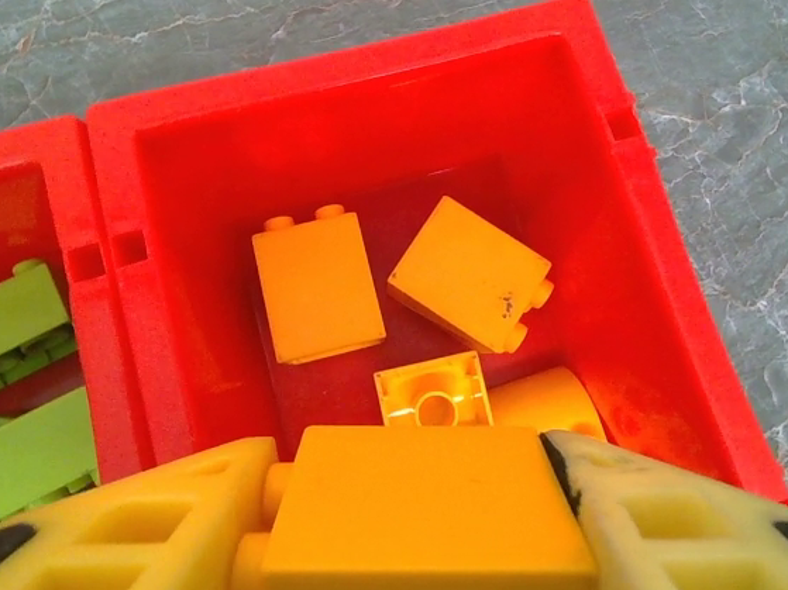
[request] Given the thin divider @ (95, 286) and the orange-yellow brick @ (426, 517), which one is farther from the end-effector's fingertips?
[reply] thin divider
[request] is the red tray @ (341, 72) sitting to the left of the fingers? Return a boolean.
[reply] true
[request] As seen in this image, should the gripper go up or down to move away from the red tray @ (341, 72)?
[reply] down
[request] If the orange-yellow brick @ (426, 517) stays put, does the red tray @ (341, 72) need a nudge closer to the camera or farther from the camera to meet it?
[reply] closer
